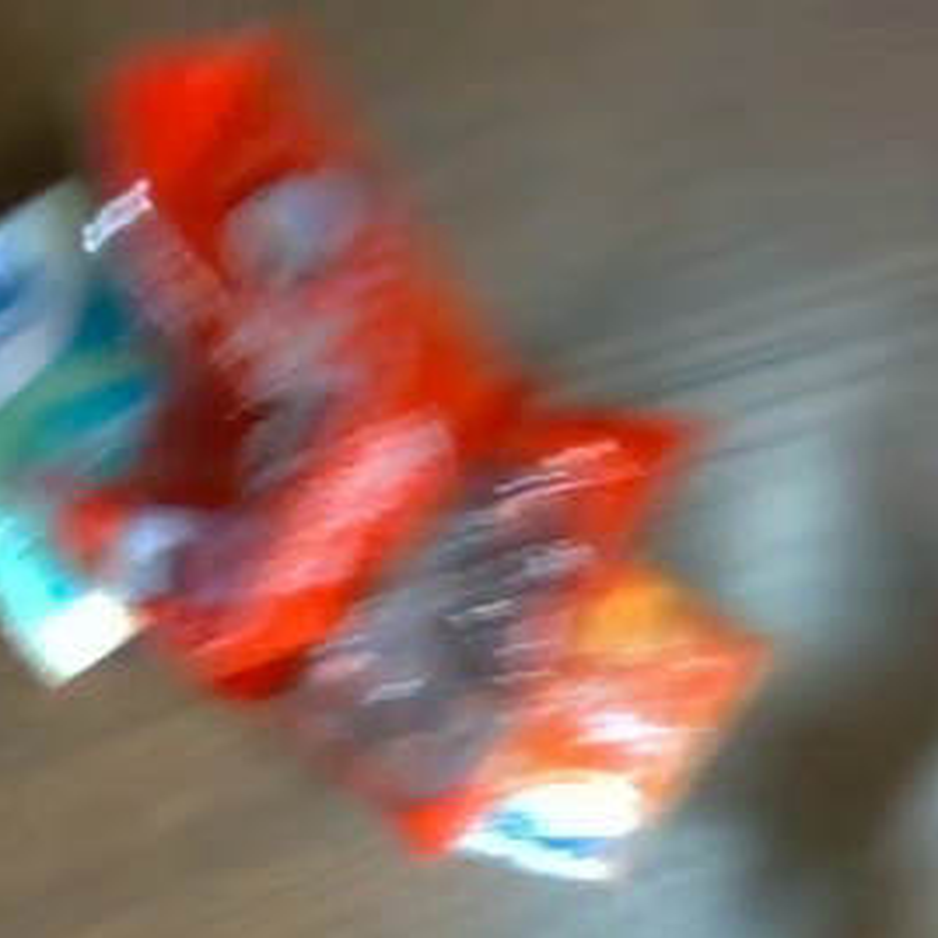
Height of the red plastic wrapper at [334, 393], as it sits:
3.0 in
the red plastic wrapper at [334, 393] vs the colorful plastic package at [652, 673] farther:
The colorful plastic package
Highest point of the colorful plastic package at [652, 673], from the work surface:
1.3 in
